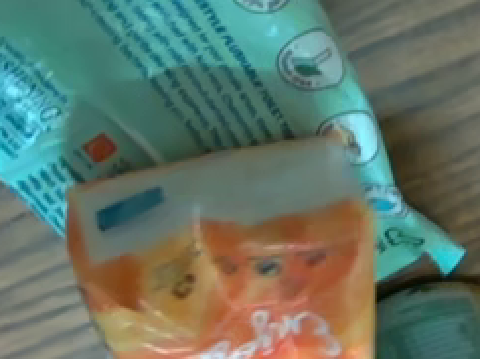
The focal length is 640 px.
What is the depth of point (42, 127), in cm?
11.4
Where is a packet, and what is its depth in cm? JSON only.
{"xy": [220, 239], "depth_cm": 10.9}
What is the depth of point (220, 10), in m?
0.103
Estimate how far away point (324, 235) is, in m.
0.109
